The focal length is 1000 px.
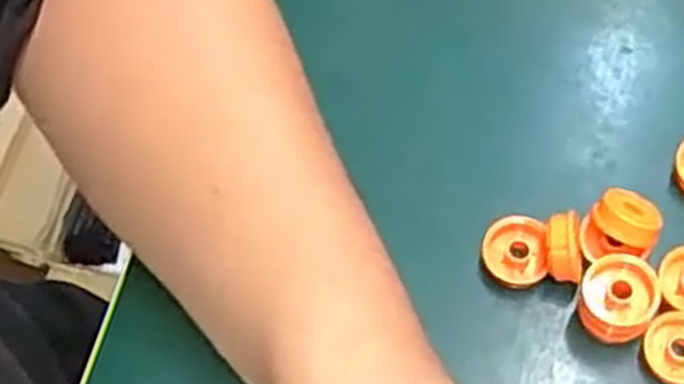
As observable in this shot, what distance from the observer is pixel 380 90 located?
40.0 cm

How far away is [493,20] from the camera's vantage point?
0.408 metres

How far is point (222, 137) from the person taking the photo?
301 millimetres

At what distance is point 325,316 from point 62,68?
0.140m

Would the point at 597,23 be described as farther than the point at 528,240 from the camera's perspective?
Yes

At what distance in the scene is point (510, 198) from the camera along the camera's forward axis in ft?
1.209

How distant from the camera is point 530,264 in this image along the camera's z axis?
1.150ft

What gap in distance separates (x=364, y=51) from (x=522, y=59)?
0.063 meters

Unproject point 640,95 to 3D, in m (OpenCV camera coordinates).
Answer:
(0.118, -0.039, 0.389)

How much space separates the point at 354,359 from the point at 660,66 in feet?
0.695

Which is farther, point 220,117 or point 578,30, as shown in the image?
point 578,30

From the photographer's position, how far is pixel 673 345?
33.2cm

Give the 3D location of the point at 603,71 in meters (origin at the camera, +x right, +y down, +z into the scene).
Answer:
(0.104, -0.048, 0.394)

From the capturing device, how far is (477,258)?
35.9cm

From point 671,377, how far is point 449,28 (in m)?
0.166

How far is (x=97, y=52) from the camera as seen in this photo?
334 millimetres

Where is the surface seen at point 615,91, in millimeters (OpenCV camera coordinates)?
(108, -40, 390)

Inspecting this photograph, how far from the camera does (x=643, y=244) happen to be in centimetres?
34.1

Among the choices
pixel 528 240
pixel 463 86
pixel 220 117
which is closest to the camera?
pixel 220 117

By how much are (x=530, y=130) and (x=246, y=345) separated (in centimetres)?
15.5

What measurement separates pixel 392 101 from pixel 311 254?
13.5 centimetres

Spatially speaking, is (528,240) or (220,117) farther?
(528,240)

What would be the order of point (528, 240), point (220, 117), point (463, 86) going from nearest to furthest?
point (220, 117)
point (528, 240)
point (463, 86)
